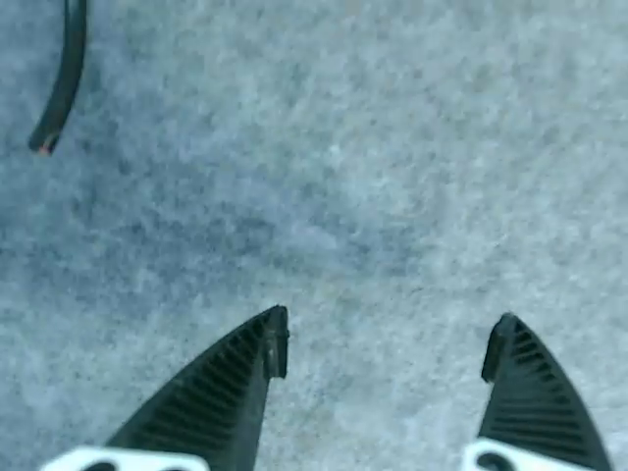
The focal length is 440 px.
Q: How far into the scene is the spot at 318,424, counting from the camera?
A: It's about 147 mm away.
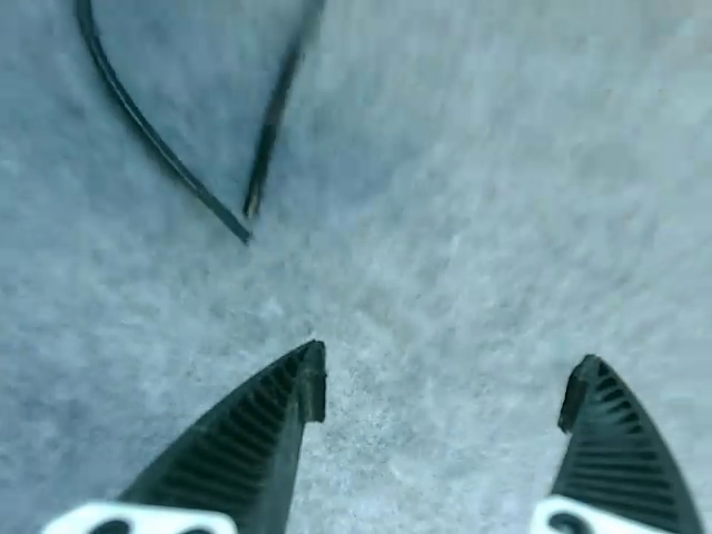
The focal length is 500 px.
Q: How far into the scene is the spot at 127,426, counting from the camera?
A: It's about 176 mm away.
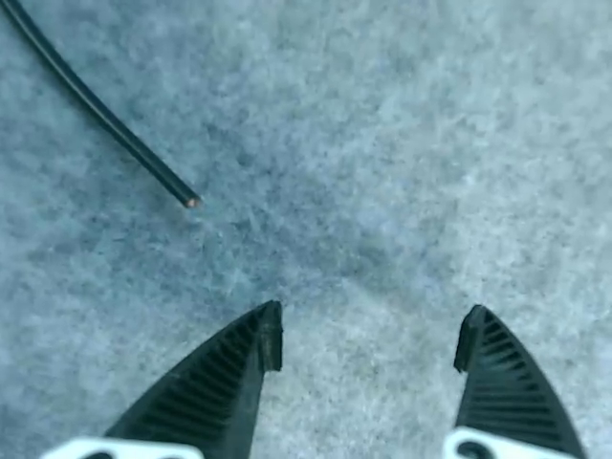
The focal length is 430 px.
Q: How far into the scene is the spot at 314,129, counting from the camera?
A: It's about 123 mm away.
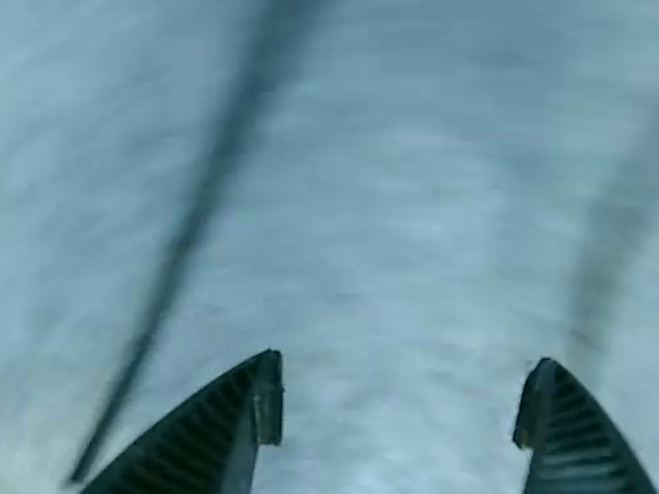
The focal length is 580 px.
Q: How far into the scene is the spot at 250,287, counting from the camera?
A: It's about 152 mm away.
